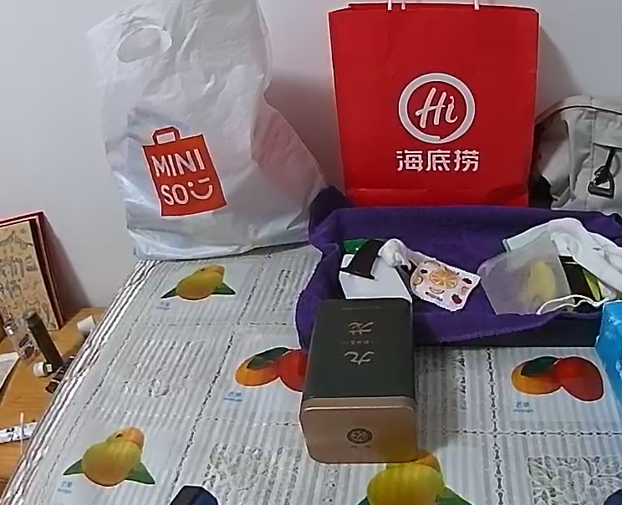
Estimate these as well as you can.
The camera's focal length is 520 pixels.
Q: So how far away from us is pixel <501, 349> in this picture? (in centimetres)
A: Pixel <501, 349> sits about 43.6 centimetres away.
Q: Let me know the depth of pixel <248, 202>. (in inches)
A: Looks like 22.4 inches.
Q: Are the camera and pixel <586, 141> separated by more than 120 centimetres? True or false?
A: false
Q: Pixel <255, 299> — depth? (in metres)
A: Roughly 0.552 metres.
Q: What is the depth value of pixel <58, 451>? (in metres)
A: Close to 0.404 metres.
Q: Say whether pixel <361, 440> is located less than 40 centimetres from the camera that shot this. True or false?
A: true
